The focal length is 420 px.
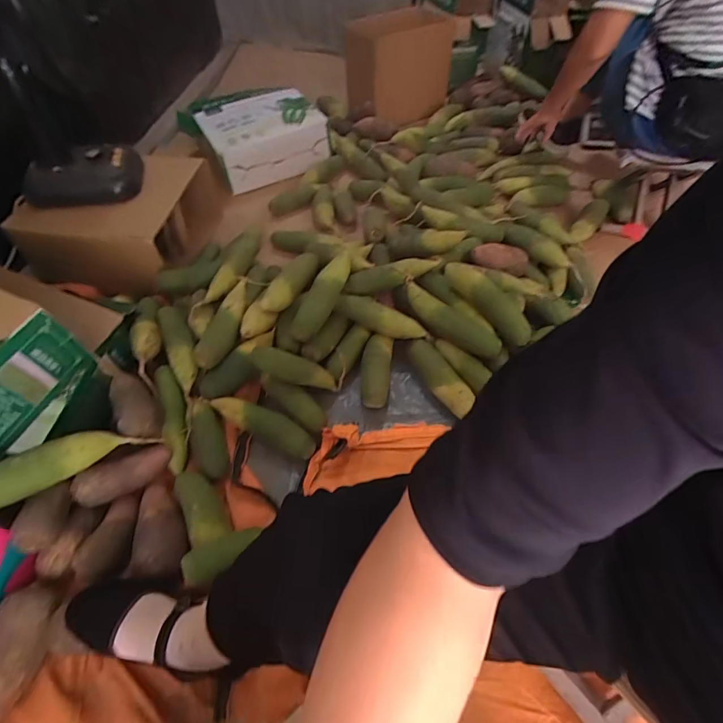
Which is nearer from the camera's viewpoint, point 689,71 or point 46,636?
point 46,636

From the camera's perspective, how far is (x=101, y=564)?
1.980ft

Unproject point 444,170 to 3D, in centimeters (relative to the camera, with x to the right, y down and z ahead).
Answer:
(26.6, -61.5, 134.0)

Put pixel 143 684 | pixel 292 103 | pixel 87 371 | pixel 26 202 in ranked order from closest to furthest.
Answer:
pixel 143 684 < pixel 87 371 < pixel 26 202 < pixel 292 103

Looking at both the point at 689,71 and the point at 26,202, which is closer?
the point at 689,71

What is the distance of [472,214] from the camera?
1.06 metres

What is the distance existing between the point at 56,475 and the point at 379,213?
0.99m

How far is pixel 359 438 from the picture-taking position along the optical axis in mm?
772

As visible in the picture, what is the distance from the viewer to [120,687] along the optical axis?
55.2 centimetres

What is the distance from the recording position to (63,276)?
3.321 feet

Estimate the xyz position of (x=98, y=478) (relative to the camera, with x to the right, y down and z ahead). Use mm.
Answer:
(-406, 182, 645)

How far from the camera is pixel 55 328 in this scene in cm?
64.4

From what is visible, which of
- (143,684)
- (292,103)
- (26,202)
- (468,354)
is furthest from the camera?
(292,103)

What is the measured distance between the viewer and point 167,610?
0.53 meters

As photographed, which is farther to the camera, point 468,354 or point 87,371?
point 468,354

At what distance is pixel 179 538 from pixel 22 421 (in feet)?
1.01

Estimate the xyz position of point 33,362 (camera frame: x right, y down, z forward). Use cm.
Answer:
(-50.0, 0.1, 63.6)

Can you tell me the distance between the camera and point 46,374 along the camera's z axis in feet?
2.16

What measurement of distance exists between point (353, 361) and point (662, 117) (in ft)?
2.78

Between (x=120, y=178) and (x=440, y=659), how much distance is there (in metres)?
1.15

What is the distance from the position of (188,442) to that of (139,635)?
0.30 meters

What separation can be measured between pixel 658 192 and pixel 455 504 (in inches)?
56.44

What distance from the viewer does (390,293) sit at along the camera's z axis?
3.025 feet
